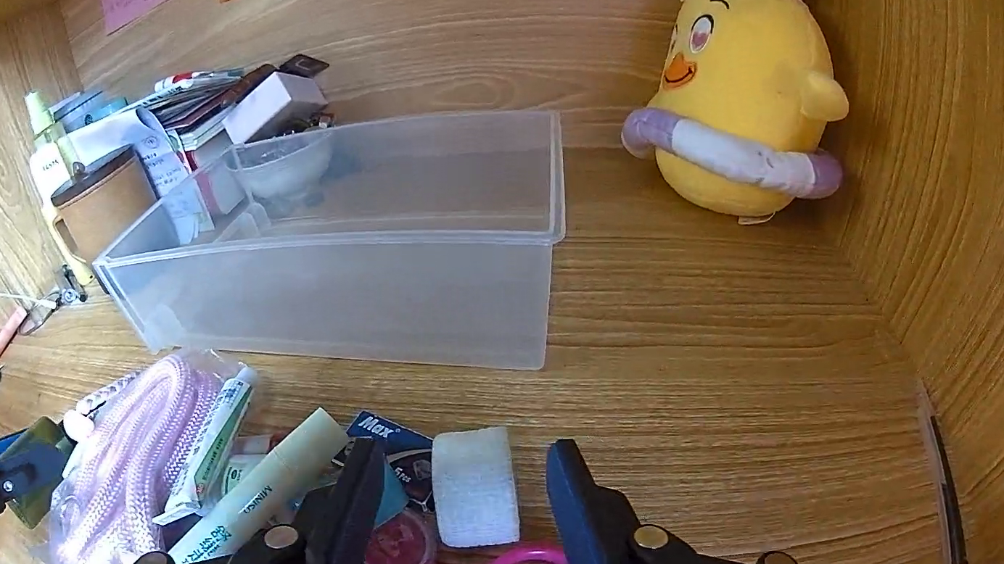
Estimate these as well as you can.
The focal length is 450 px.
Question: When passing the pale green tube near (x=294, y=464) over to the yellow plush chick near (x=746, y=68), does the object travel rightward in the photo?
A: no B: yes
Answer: B

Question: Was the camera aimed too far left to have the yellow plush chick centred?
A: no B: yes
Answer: B

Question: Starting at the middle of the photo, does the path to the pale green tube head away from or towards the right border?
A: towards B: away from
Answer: B

